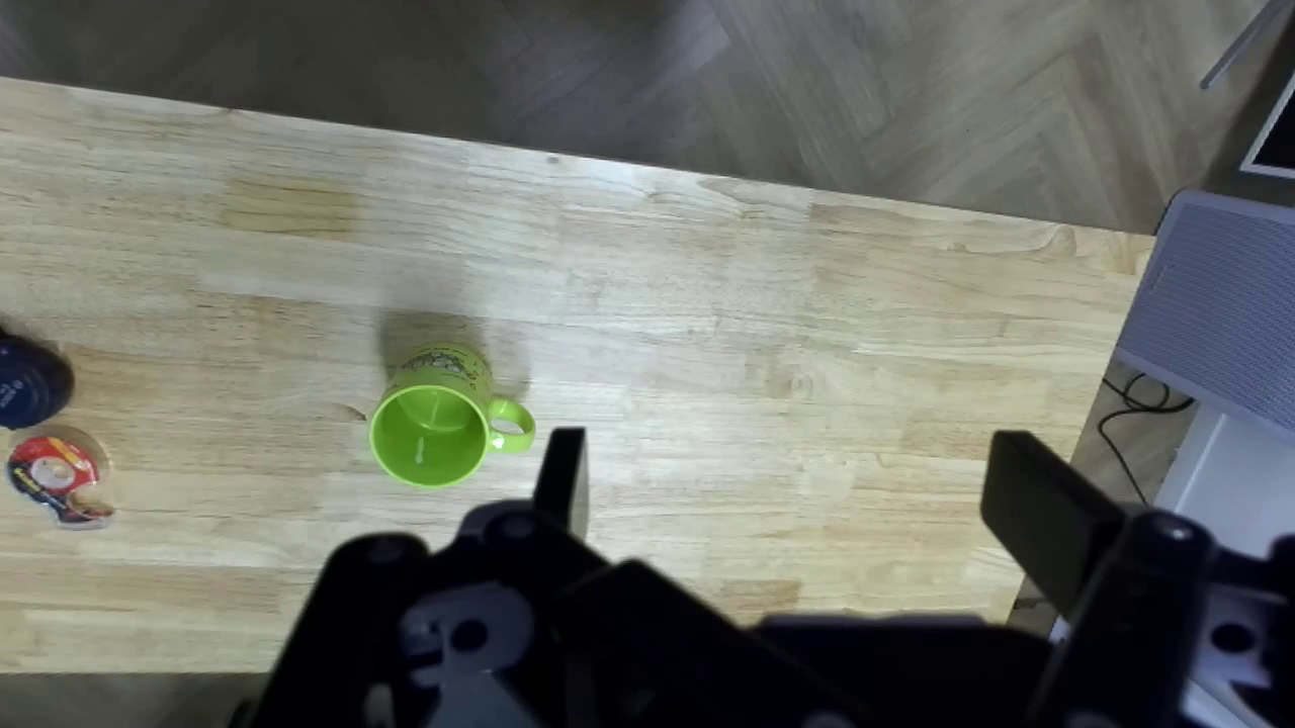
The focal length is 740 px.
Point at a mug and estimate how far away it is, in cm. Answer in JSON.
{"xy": [430, 430], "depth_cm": 62.6}
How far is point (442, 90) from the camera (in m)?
1.18
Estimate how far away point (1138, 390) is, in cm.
160.6
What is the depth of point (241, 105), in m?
1.14
